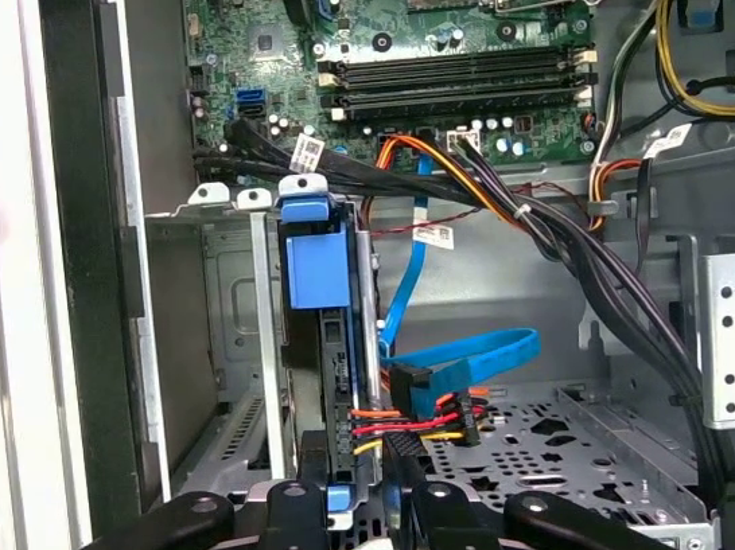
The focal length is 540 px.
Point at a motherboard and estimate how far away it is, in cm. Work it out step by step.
Location: (345, 32)
Opposite edges: (187, 43), (590, 43)
Size in pixels = 590 − 187 = 403 px
Physical size ≈ 24.5 cm
Depth = focal length × physical size / size in pixels = 540 × 24.5 / 403 = 32.8 cm
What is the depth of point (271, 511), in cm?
10.4
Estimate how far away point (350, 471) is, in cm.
20.0
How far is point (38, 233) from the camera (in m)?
0.363
